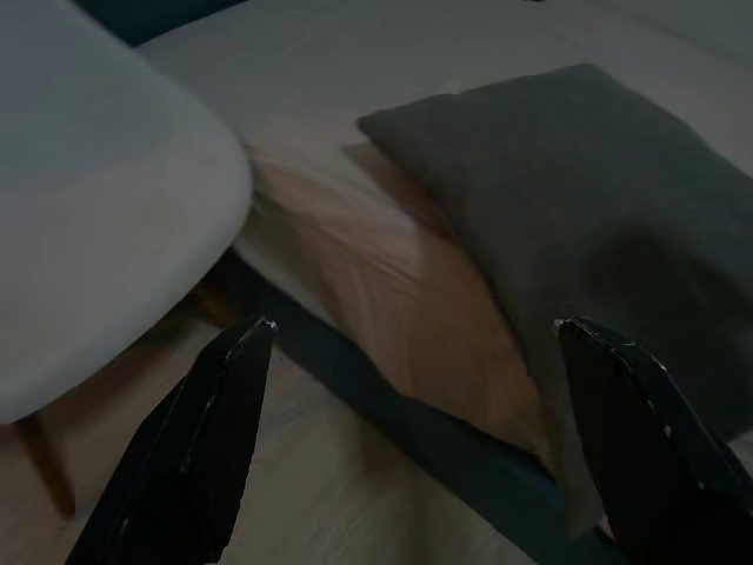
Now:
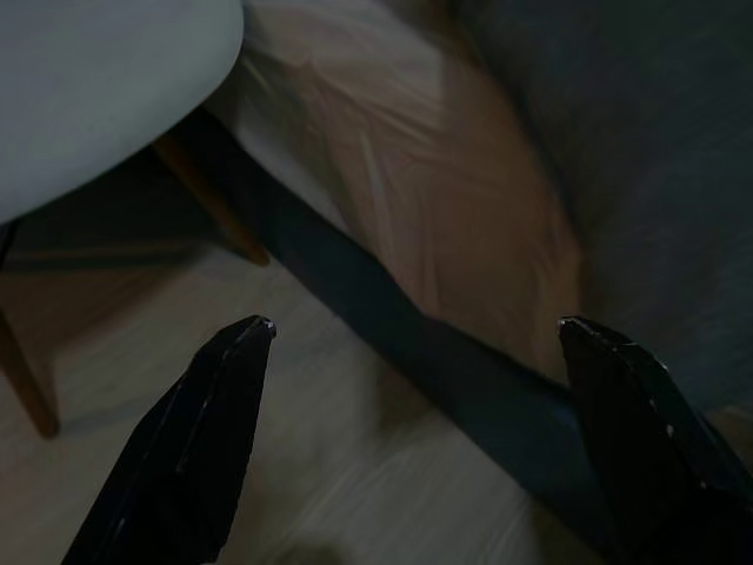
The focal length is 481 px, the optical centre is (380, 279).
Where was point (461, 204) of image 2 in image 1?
[432, 325]
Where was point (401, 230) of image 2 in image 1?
[383, 334]
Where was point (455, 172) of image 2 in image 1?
[427, 305]
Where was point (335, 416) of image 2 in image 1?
[324, 470]
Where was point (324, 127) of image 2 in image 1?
[318, 255]
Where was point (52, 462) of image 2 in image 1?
[74, 536]
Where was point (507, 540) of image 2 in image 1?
out of view
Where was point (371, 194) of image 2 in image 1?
[358, 306]
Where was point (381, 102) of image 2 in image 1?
[369, 250]
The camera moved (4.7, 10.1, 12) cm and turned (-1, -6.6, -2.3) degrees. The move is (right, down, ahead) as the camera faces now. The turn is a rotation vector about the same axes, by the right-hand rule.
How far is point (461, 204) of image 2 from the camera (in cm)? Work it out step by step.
Match in image 1: (432, 325)
Lens distortion: small
Corrected for the turn = (432, 325) rotated by (1, 6.6, 2.3) degrees = (487, 321)
Disparity in y = 321 − 204 = 117 px
Pixels from centre = 321 − 279 = 42 px
Depth = (focal length × move down − pixels from centre × move ahead) ÷ disparity = (481 × 10.1 − 42 × 12) ÷ 117 = (4858.1 − 504) ÷ 117 = 4354.1 ÷ 117 = 37.2 cm
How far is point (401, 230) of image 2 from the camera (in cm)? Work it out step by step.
Match in image 1: (383, 334)
Lens distortion: small
Corrected for the turn = (383, 334) rotated by (1, 6.6, 2.3) degrees = (437, 327)
Disparity in y = 327 − 230 = 97 px
Pixels from centre = 327 − 279 = 48 px
Depth = (focal length × move down − pixels from centre × move ahead) ÷ disparity = (481 × 10.1 − 48 × 12) ÷ 97 = (4858.1 − 576) ÷ 97 = 4282.1 ÷ 97 = 44.1 cm
